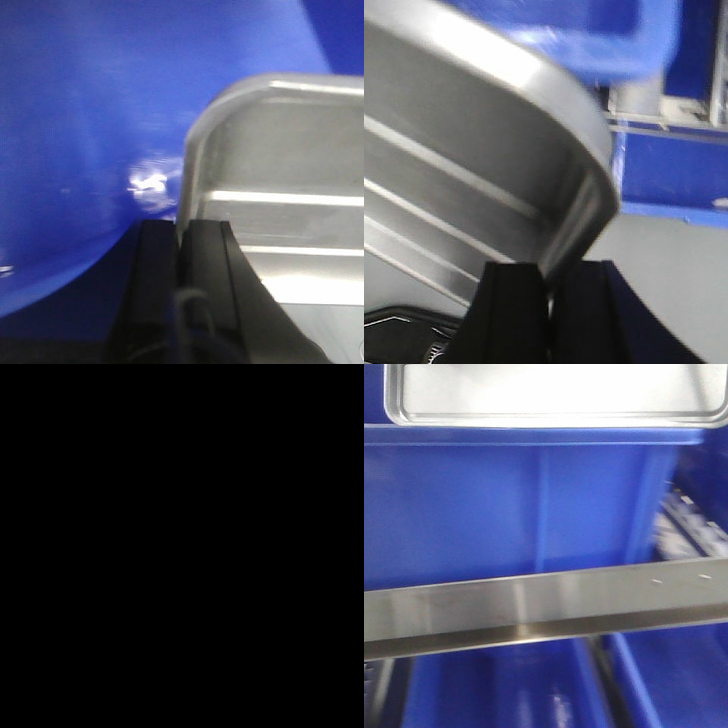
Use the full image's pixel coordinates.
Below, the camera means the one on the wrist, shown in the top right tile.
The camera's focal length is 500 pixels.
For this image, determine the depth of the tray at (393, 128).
7 in
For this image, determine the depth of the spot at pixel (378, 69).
6 in
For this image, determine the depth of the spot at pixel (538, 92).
4 in
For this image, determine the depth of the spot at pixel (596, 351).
4 in
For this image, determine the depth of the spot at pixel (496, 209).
7 in
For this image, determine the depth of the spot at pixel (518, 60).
4 in
